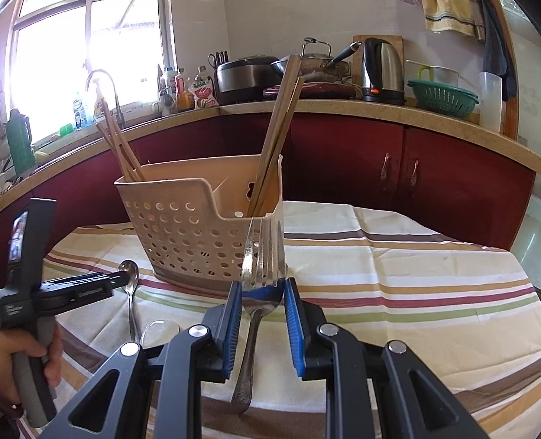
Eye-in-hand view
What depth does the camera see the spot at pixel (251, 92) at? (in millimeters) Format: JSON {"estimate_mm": 910}
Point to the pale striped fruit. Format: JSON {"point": null}
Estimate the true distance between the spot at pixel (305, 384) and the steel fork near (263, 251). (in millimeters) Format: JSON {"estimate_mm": 130}
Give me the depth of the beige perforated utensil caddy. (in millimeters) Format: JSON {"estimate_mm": 217}
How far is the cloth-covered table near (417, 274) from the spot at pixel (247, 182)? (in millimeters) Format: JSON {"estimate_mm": 249}
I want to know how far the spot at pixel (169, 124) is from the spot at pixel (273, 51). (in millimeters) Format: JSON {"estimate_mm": 924}
